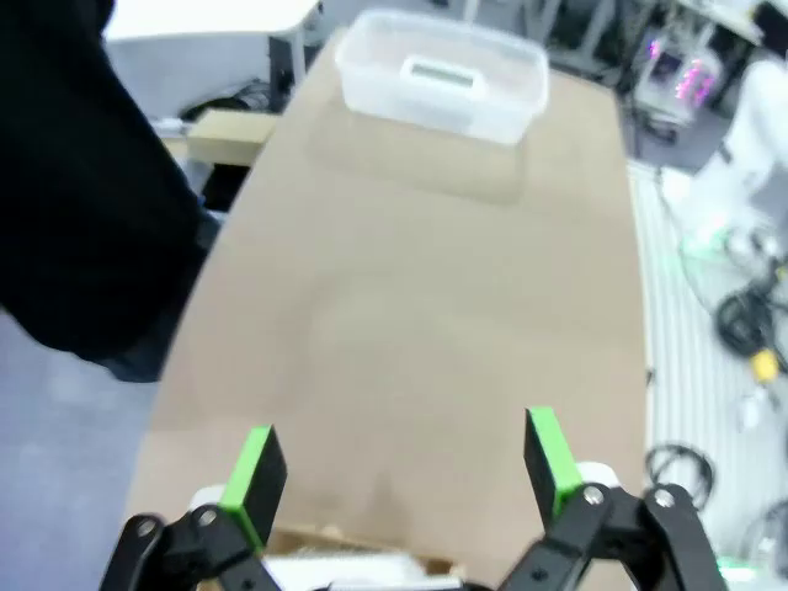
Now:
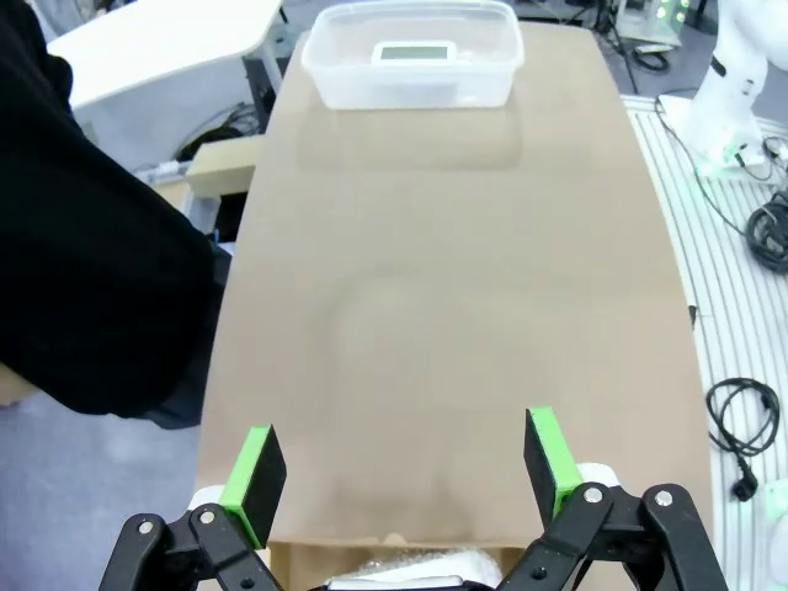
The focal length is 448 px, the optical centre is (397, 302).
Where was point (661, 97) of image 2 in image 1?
[663, 169]
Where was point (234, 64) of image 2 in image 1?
[259, 40]
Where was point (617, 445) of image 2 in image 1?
hidden
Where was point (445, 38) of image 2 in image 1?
[474, 68]
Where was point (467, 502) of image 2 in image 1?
[405, 510]
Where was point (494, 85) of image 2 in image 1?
[510, 123]
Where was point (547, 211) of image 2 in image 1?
[533, 252]
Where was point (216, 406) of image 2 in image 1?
[180, 369]
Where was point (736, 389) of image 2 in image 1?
[676, 456]
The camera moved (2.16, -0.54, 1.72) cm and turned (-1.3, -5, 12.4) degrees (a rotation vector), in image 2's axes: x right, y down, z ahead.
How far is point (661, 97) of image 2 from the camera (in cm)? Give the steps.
Same point in image 1: (663, 169)
Lens distortion: too large to triangulate
Estimated depth: about 81.3 cm
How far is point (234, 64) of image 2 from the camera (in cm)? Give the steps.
Same point in image 1: (259, 40)
Lens distortion: too large to triangulate
Estimated depth: about 226.7 cm
